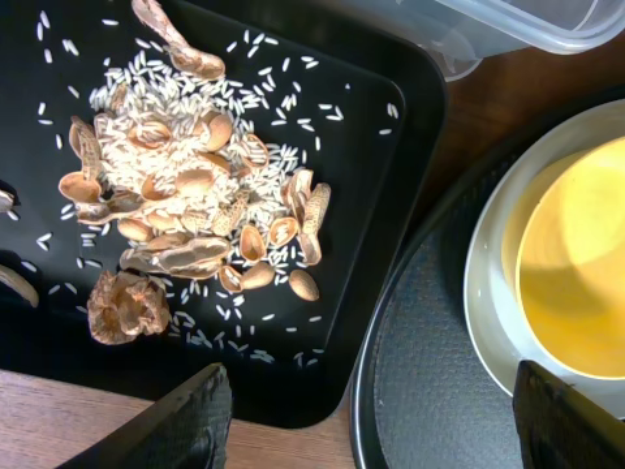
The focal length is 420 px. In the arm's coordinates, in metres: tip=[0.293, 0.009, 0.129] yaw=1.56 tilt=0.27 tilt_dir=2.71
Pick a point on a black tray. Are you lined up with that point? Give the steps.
Black tray: at (20, 339)
Going straight down, the gripper lands at: (345, 245)
Error right in the image ~ -0.156 m
Error up in the image ~ -0.039 m
Image right, in the arm's axes = (cos(yaw), sin(yaw)) = (cos(1.56), sin(1.56)) = (0.011, 1.000)
Image up, in the arm's axes = (-sin(yaw), cos(yaw)) = (-1.000, 0.011)
Move = error right * image right + error up * image up = -0.156 * (0.011, 1.000) + (-0.039) * (-1.000, 0.011) = (0.037, -0.156) m
Goal = tip + move = (0.293, 0.009) + (0.037, -0.156) = (0.330, -0.147) m
Length of the move = sqrt(0.037**2 + (-0.156)**2) = 0.160 m
Lined up (within 0.02 m)? 0.160 >= 0.02, so no
